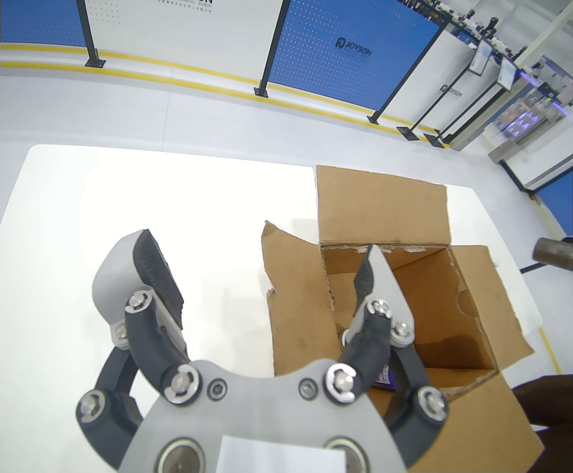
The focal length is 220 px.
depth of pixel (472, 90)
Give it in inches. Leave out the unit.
93.8

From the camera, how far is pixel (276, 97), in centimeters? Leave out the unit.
217.9

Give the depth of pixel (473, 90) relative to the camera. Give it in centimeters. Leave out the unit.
238.6

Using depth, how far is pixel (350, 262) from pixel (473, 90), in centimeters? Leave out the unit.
357.7

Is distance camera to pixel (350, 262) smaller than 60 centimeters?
yes

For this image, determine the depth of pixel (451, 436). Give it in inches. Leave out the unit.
9.5

